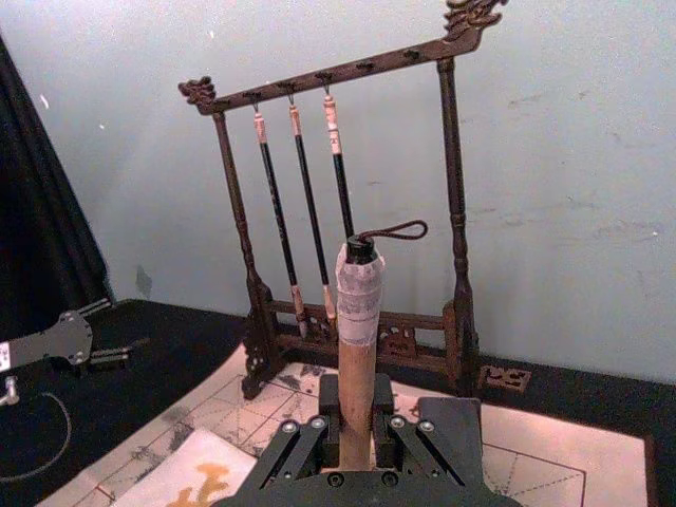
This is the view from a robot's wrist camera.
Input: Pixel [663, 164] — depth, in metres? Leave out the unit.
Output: 0.35
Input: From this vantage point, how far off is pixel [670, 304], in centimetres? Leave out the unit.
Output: 39
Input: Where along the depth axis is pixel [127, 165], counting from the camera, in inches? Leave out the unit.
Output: 31
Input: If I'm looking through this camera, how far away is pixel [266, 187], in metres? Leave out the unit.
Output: 0.61
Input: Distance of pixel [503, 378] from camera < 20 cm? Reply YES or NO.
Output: NO
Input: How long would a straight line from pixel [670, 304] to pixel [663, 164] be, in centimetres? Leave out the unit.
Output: 13
